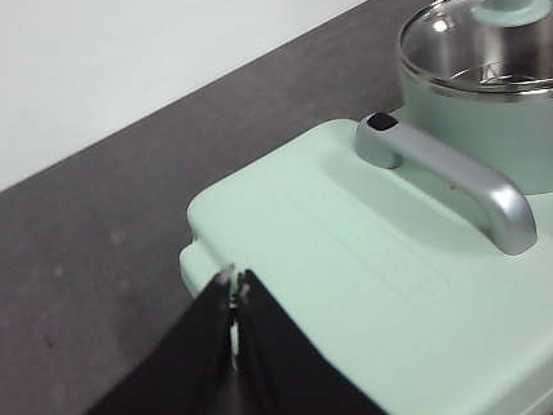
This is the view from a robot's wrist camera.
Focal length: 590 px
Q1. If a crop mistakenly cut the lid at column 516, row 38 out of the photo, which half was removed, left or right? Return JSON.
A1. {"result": "right"}

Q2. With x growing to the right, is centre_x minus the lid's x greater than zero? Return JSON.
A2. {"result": "no"}

